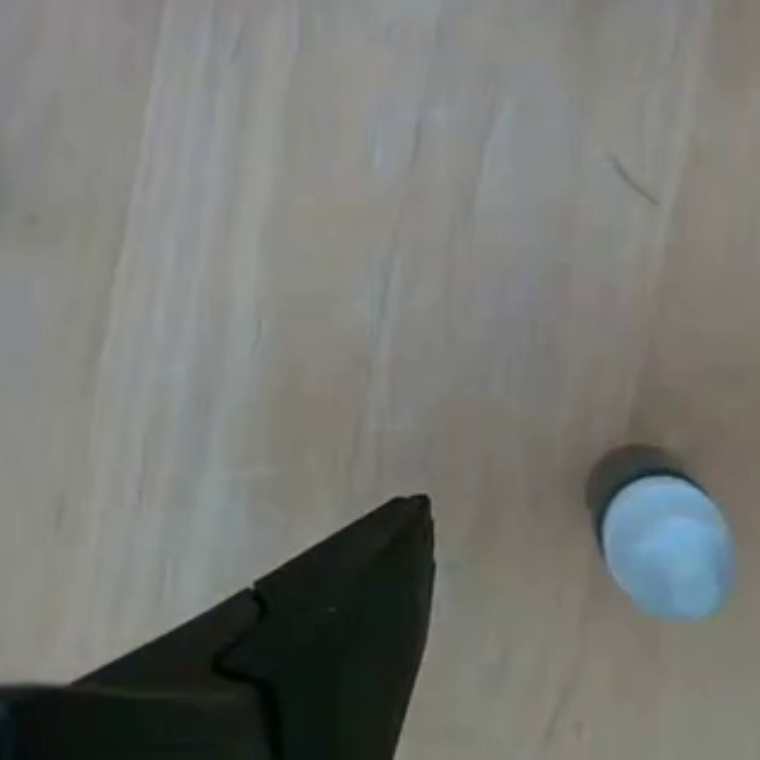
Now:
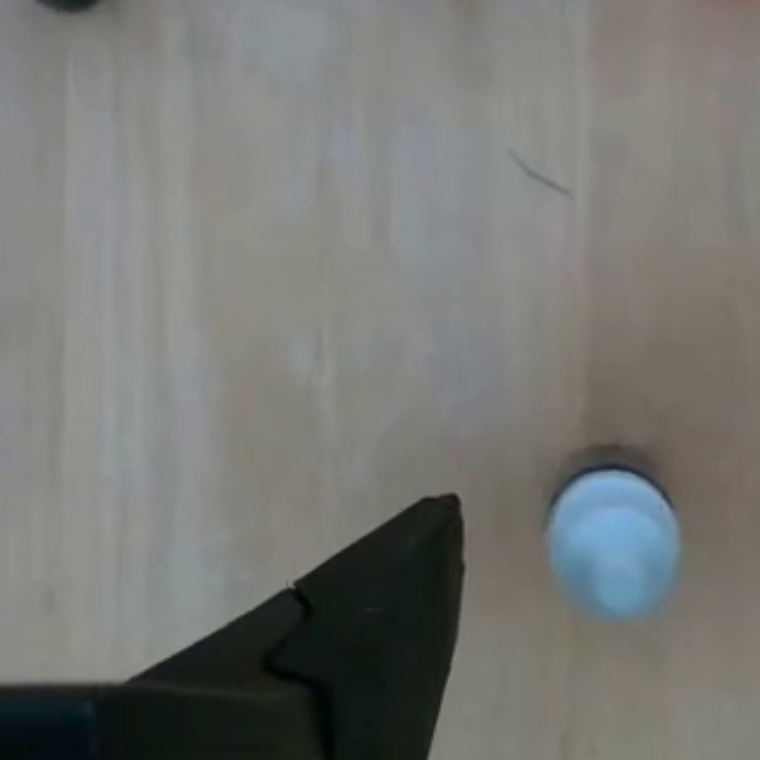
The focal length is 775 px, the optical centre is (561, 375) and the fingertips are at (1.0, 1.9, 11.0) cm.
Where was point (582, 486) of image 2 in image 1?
[641, 487]
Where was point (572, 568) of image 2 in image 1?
[639, 570]
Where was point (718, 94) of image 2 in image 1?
out of view
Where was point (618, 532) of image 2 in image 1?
[686, 541]
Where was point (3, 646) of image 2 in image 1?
[4, 550]
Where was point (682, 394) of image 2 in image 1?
[727, 409]
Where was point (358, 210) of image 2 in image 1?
[448, 178]
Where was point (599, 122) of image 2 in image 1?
[696, 141]
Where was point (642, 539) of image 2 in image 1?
[709, 549]
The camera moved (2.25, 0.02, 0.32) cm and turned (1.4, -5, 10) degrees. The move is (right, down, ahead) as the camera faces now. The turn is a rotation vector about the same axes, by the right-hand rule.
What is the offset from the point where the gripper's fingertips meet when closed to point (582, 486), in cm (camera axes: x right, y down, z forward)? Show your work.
Match in image 1: (641, 487)
Lens distortion: small
Corrected for the turn = (641, 487) rotated by (-1.4, 5, -10) degrees = (731, 486)
Parallax in x = 731 − 582 = 149 px
Pixels from centre = 731 − 561 = 170 px
Depth = (focal length × move right − pixels from centre × move ahead) ÷ parallax = (775 × 2.25 − 170 × 0.32) ÷ 149 = (1743.75 − 54.4) ÷ 149 = 1689.35 ÷ 149 = 11.3 cm
Right of the camera = (x − centre x) × depth ÷ focal length = (582 − 561) × 11.3 ÷ 775 = 0.3 cm
Down from the camera = (y − centre y) × depth ÷ focal length = (486 − 375) × 11.3 ÷ 775 = 1.6 cm
From the fingertips = (right, down, depth) − fingertips = (0.3, 1.6, 11.3) − (1.0, 1.9, 11.0) = (-0.7, -0.3, 0.3) cm
Would the fingertips close on that exact spot? yes
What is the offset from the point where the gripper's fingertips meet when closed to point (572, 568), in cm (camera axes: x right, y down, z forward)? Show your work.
Match in image 1: (639, 570)
Lens distortion: small
Corrected for the turn = (639, 570) rotated by (-1.4, 5, -10) degrees = (744, 570)
Parallax in x = 744 − 572 = 172 px
Pixels from centre = 744 − 561 = 183 px
Depth = (focal length × move right − pixels from centre × move ahead) ÷ parallax = (775 × 2.25 − 183 × 0.32) ÷ 172 = (1743.75 − 58.56) ÷ 172 = 1685.19 ÷ 172 = 9.8 cm
Right of the camera = (x − centre x) × depth ÷ focal length = (572 − 561) × 9.8 ÷ 775 = 0.1 cm
Down from the camera = (y − centre y) × depth ÷ focal length = (568 − 375) × 9.8 ÷ 775 = 2.4 cm
From the fingertips = (right, down, depth) − fingertips = (0.1, 2.4, 9.8) − (1.0, 1.9, 11.0) = (-0.9, 0.5, -1.2) cm
Would the fingertips close on that exact spot? yes
